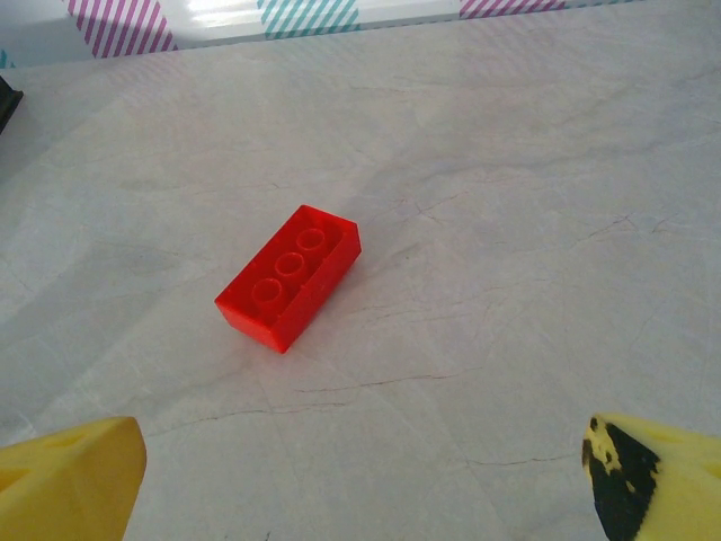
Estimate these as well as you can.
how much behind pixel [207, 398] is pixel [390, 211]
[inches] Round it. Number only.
2
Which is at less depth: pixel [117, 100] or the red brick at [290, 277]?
red brick at [290, 277]
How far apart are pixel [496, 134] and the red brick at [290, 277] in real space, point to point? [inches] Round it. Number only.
6
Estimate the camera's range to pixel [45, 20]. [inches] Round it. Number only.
16
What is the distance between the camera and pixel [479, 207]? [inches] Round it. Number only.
9
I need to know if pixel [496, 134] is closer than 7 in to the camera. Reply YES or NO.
NO
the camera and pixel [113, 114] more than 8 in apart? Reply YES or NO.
YES
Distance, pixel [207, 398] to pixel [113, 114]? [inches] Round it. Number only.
10
